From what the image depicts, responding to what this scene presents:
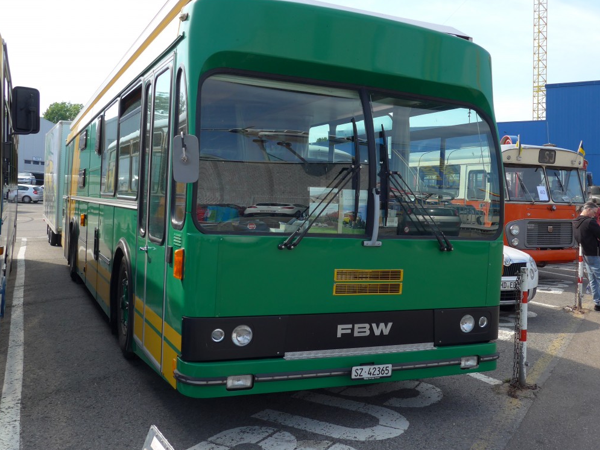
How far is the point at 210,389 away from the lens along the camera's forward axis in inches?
159

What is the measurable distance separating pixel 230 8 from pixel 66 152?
35.6 ft

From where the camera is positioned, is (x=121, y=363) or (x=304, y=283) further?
(x=121, y=363)

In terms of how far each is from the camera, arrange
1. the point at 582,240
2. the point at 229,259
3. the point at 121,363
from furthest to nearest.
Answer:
the point at 582,240, the point at 121,363, the point at 229,259

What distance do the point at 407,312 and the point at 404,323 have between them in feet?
0.30

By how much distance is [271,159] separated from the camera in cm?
426

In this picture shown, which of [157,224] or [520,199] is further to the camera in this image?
[520,199]

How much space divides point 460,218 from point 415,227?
0.48 m

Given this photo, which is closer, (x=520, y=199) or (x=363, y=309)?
(x=363, y=309)

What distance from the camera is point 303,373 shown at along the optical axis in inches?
168

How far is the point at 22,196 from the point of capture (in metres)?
47.0

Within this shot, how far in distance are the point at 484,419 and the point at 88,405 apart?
320 centimetres

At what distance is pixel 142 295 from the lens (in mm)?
5264

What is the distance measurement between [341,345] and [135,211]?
231 centimetres

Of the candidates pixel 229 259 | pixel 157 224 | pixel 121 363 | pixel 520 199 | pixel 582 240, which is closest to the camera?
pixel 229 259

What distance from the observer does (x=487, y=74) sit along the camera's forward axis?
16.5ft

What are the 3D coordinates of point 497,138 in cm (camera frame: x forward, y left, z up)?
(502, -163, 71)

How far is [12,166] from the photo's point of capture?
26.4 feet

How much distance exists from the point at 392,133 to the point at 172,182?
1.67 metres

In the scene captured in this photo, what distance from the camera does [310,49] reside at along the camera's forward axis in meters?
4.32

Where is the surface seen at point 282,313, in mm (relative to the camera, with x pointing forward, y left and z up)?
(4244, 120, -610)

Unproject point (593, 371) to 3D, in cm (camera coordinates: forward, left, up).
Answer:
(649, -310, -155)

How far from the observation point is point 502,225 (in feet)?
16.6
